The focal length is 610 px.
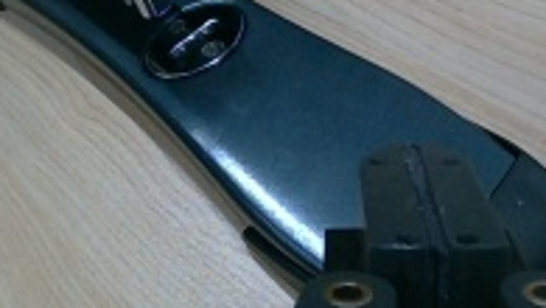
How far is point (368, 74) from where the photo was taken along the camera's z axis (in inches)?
5.49

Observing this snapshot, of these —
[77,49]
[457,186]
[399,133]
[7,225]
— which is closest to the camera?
[457,186]

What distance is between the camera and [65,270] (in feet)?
0.480

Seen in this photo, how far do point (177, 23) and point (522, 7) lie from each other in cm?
9.3

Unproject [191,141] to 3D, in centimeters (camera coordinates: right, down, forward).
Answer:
(-1.8, -0.3, 14.3)

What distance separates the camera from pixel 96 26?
0.169 metres

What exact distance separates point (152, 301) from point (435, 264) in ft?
0.262

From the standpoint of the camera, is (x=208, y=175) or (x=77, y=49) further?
(x=77, y=49)

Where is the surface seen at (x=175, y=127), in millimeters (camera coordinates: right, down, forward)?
(-22, -6, 147)

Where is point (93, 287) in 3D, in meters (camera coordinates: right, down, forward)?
(-0.039, 0.030, 0.142)

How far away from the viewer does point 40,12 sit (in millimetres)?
184

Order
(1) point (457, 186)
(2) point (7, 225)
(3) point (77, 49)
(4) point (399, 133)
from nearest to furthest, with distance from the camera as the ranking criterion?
(1) point (457, 186) → (4) point (399, 133) → (2) point (7, 225) → (3) point (77, 49)

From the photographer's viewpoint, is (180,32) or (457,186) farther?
(180,32)

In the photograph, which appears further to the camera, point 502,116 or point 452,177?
point 502,116

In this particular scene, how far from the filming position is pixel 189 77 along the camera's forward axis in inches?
6.01

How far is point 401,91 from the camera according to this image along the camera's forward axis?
135mm

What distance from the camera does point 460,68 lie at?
0.152 metres

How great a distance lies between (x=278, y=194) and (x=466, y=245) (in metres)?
0.060

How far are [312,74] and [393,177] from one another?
0.059 metres

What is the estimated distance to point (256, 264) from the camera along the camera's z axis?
13.4cm

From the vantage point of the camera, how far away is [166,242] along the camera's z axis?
14.4cm

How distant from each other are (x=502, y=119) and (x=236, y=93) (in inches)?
2.51
